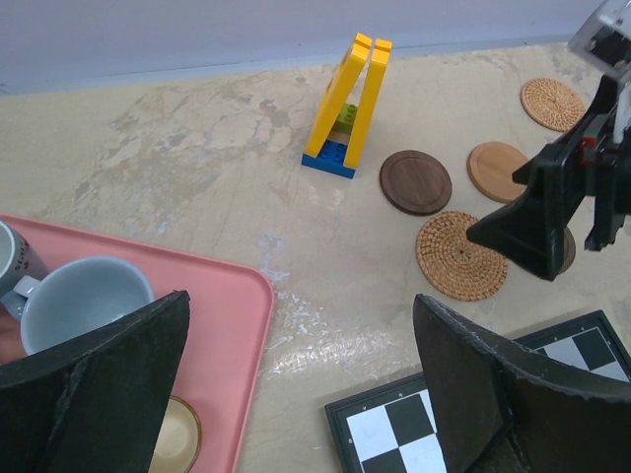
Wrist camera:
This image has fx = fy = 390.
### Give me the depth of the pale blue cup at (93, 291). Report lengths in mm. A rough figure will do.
303 mm

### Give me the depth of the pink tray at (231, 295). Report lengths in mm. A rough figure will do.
381 mm

